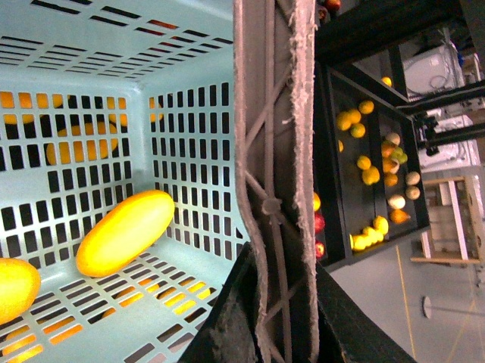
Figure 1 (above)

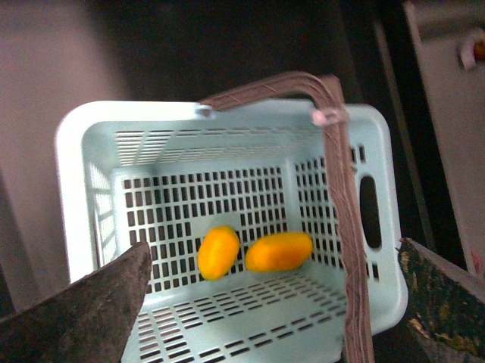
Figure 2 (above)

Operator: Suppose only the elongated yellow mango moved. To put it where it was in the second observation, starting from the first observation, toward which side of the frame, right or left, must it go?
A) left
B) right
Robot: B
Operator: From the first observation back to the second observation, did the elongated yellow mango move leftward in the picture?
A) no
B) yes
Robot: A
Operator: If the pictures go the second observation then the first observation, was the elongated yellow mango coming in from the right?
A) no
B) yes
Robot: B
